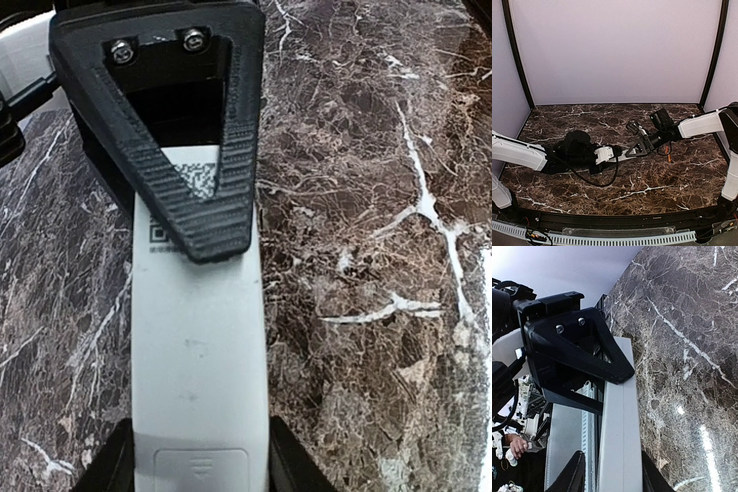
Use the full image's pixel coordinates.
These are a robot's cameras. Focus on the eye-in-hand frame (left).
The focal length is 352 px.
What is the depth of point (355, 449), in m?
0.150
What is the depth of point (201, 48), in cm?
9.4
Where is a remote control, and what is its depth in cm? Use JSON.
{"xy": [198, 349], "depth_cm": 8.6}
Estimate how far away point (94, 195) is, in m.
0.355
